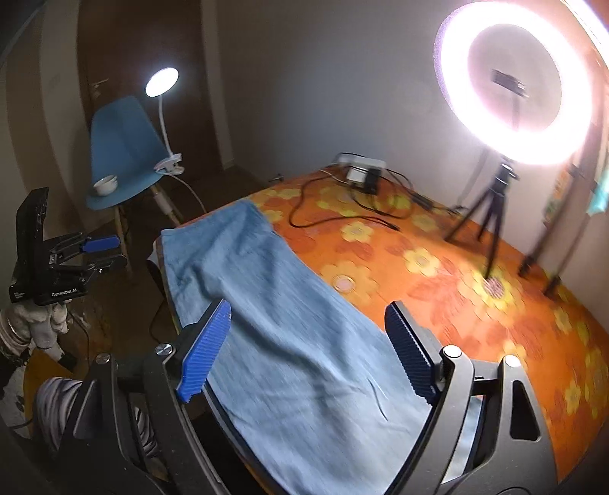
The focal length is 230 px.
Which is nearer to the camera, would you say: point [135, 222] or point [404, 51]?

Point [404, 51]

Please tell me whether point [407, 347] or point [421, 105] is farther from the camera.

Point [421, 105]

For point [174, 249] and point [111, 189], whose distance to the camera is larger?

Point [111, 189]

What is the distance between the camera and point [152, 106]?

1.184m

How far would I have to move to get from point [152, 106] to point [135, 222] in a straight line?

0.836m

